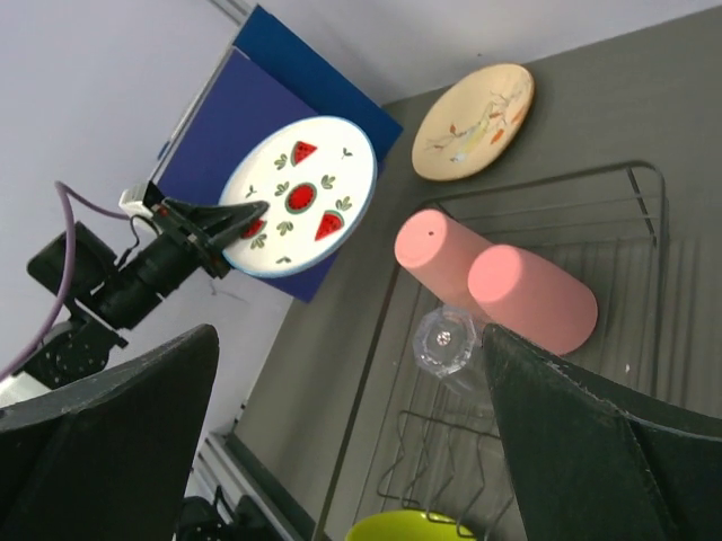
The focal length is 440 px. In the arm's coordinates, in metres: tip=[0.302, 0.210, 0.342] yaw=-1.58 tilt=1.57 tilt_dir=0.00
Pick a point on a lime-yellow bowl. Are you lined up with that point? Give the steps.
Lime-yellow bowl: pixel (410, 524)
Where the gripper would land, going straight down: (652, 498)
Gap right in the picture ≈ -0.200 m
Gap up in the picture ≈ 0.002 m
Picture right, in the arm's axes = (cos(yaw), sin(yaw)) = (cos(-1.58), sin(-1.58)) = (-0.009, -1.000)
Picture up, in the arm's axes = (-sin(yaw), cos(yaw)) = (1.000, -0.009)
Move = gap right · picture right + gap up · picture up = -0.200 · (-0.009, -1.000) + 0.002 · (1.000, -0.009) = (0.004, 0.200) m
Target = tip + move = (0.302, 0.210) + (0.004, 0.200) = (0.306, 0.410) m
Length of the move = √(0.004² + 0.200²) = 0.200 m
Lined up (within 0.02 m)? 0.200 ≥ 0.02, so no
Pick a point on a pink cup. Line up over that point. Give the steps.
Pink cup: pixel (522, 290)
Where the gripper would land, going straight down: (652, 498)
Gap right in the picture ≈ -0.007 m
Gap up in the picture ≈ 0.131 m
Picture right, in the arm's axes = (cos(yaw), sin(yaw)) = (cos(-1.58), sin(-1.58)) = (-0.009, -1.000)
Picture up, in the arm's axes = (-sin(yaw), cos(yaw)) = (1.000, -0.009)
Move = gap right · picture right + gap up · picture up = -0.007 · (-0.009, -1.000) + 0.131 · (1.000, -0.009) = (0.131, 0.006) m
Target = tip + move = (0.302, 0.210) + (0.131, 0.006) = (0.433, 0.216) m
Length of the move = √(0.131² + 0.006²) = 0.131 m
Lined up already (within 0.02 m)? 0.131 ≥ 0.02, so no
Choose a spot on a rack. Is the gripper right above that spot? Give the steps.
Rack: pixel (595, 220)
Where the gripper would land, going straight down: (652, 498)
Gap right in the picture ≈ 0.049 m, ignoring height (the point only appears left of the landing spot because of the viewpoint)
Gap up in the picture ≈ 0.257 m
Picture right, in the arm's axes = (cos(yaw), sin(yaw)) = (cos(-1.58), sin(-1.58)) = (-0.009, -1.000)
Picture up, in the arm's axes = (-sin(yaw), cos(yaw)) = (1.000, -0.009)
Move = gap right · picture right + gap up · picture up = 0.049 · (-0.009, -1.000) + 0.257 · (1.000, -0.009) = (0.257, -0.051) m
Target = tip + move = (0.302, 0.210) + (0.257, -0.051) = (0.559, 0.159) m
Length of the move = √(0.257² + (-0.051)²) = 0.262 m
Lined up (within 0.02 m)? 0.262 ≥ 0.02, so no
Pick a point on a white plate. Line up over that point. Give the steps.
White plate: pixel (311, 169)
Where the gripper would land, going straight down: (652, 498)
Gap right in the picture ≈ -0.166 m
Gap up in the picture ≈ 0.335 m
Picture right, in the arm's axes = (cos(yaw), sin(yaw)) = (cos(-1.58), sin(-1.58)) = (-0.009, -1.000)
Picture up, in the arm's axes = (-sin(yaw), cos(yaw)) = (1.000, -0.009)
Move = gap right · picture right + gap up · picture up = -0.166 · (-0.009, -1.000) + 0.335 · (1.000, -0.009) = (0.336, 0.163) m
Target = tip + move = (0.302, 0.210) + (0.336, 0.163) = (0.638, 0.373) m
Length of the move = √(0.336² + 0.163²) = 0.373 m
Lined up already (within 0.02 m)? 0.373 ≥ 0.02, so no
